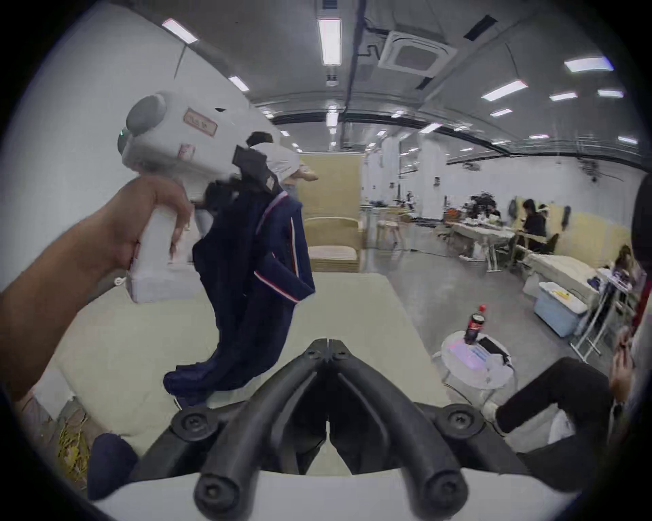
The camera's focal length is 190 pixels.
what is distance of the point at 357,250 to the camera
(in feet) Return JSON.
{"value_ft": 5.4}

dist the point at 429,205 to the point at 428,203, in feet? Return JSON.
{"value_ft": 0.3}

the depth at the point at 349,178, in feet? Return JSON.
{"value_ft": 6.3}

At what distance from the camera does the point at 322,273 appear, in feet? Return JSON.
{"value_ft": 3.9}

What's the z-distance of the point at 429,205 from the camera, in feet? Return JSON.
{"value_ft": 22.3}

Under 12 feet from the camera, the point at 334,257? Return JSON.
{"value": true}

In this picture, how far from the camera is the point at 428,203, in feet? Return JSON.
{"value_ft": 22.2}

